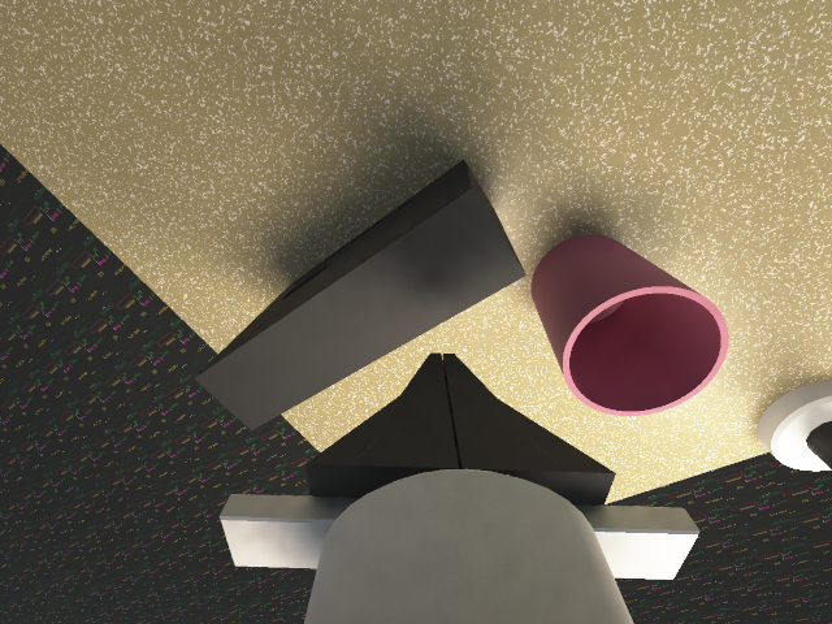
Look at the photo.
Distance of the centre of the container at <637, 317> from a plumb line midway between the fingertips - 0.115 m
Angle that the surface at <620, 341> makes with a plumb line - 1°
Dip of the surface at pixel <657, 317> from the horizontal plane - 89°
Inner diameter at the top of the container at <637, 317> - 0.078 m
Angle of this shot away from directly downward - 27°
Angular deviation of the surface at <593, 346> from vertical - 1°
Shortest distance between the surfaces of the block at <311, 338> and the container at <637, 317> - 0.052 m
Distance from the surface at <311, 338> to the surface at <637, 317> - 0.239 m
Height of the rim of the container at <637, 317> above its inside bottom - 0.105 m
